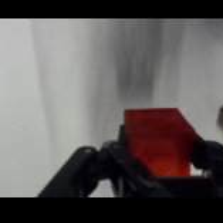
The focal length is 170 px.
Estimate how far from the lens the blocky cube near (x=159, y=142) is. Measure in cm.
12.5 cm, roughly.

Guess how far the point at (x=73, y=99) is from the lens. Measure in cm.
30.7 cm, roughly.

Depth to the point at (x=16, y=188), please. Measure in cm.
The depth is 37.6 cm.

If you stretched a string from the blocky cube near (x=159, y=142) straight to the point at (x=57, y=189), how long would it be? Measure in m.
Estimated: 0.076 m.

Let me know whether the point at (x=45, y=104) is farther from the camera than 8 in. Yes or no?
yes

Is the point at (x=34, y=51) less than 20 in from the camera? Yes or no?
yes

